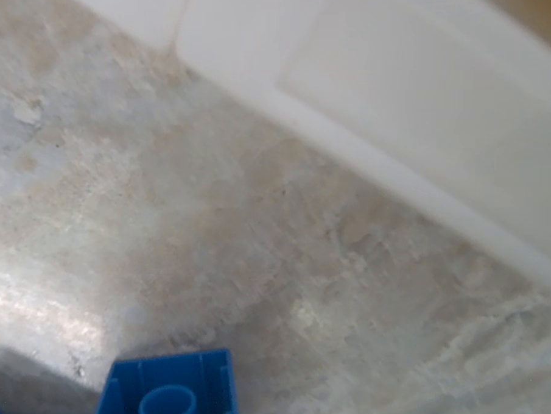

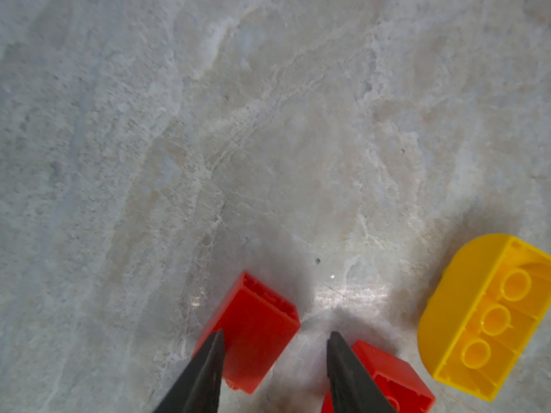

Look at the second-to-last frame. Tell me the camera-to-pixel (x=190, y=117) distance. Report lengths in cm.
Pixel (x=190, y=117) is at a depth of 9.4 cm.

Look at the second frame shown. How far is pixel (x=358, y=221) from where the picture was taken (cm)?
The estimated depth of pixel (x=358, y=221) from the camera is 11.0 cm.

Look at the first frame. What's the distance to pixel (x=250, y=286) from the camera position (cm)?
Seen from the camera, pixel (x=250, y=286) lies at a depth of 10.4 cm.

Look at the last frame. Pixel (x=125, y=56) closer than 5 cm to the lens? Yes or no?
no

